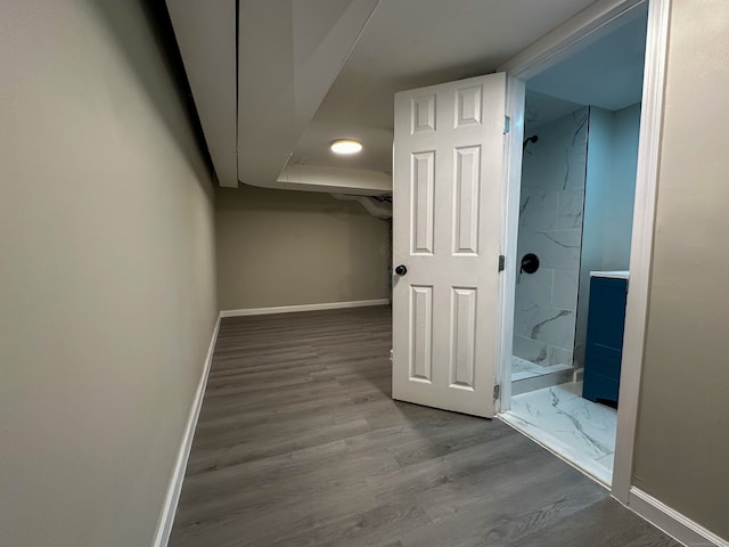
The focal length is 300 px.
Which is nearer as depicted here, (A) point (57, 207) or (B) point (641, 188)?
(A) point (57, 207)

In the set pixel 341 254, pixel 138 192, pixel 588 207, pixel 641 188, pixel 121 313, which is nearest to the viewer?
pixel 121 313

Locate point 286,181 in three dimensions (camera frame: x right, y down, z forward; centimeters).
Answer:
(-106, -124, 407)

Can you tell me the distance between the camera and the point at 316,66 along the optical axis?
1.35 metres

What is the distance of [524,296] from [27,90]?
337 centimetres

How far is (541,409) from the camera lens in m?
2.10

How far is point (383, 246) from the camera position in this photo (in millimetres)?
5977

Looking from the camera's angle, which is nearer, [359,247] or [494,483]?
[494,483]

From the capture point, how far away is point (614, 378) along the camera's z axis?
2084 millimetres

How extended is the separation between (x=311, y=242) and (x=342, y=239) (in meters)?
0.59

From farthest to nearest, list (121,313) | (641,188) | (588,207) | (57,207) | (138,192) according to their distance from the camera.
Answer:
(588,207), (641,188), (138,192), (121,313), (57,207)

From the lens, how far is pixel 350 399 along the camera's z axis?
7.26 feet

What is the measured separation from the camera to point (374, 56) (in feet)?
5.61

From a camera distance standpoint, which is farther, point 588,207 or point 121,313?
point 588,207

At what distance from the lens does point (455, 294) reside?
1.92 metres

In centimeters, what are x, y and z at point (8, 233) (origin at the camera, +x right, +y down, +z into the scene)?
(-53, -6, 44)

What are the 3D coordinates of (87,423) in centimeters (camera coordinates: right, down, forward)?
(-60, 32, 65)

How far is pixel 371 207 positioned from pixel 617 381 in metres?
4.16

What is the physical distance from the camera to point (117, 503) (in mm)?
774

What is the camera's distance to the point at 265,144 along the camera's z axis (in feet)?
8.08

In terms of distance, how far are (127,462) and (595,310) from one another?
274 centimetres

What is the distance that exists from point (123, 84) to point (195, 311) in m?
1.66

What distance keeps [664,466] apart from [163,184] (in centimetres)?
239
